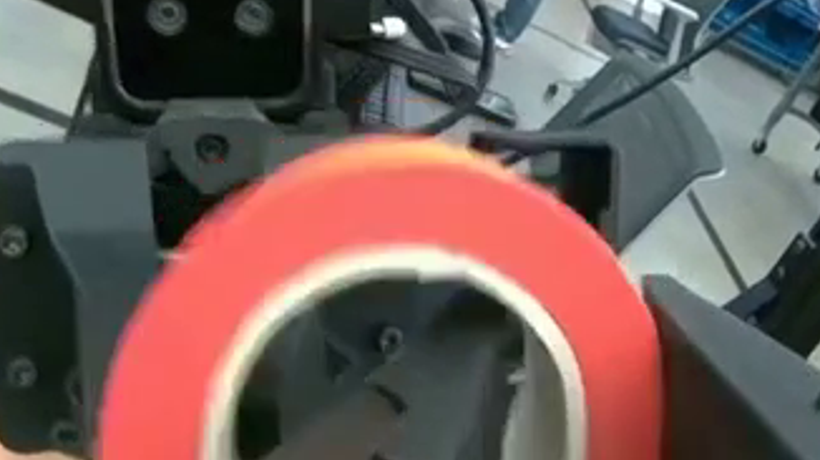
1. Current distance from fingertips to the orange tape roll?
approx 3.4cm
